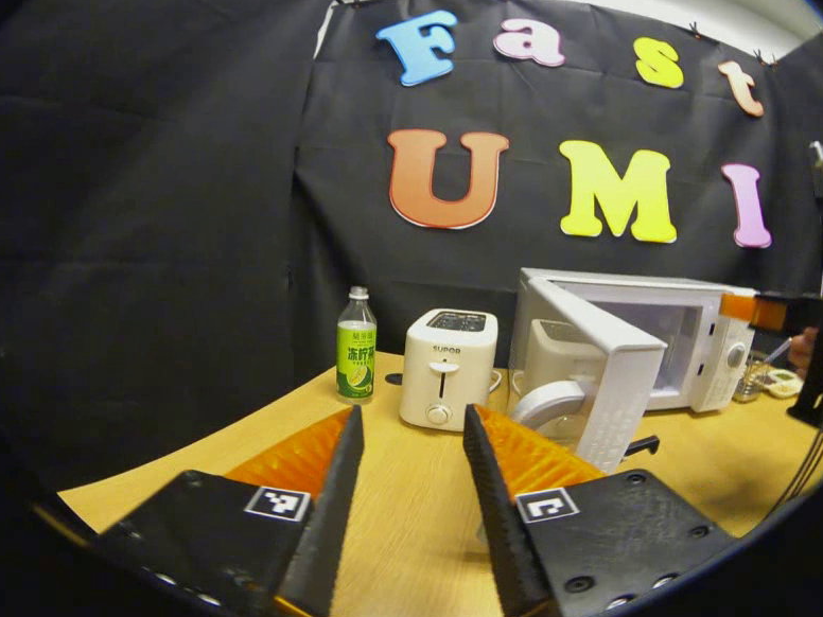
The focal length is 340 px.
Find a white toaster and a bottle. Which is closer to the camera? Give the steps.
White toaster: pixel (451, 336), depth: about 41.4 cm
Bottle: pixel (356, 325), depth: about 47.0 cm
Depths: 41.4 < 47.0
Closer to the camera: white toaster
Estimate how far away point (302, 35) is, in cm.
76.3
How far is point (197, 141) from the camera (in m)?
0.587
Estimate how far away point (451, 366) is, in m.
0.399
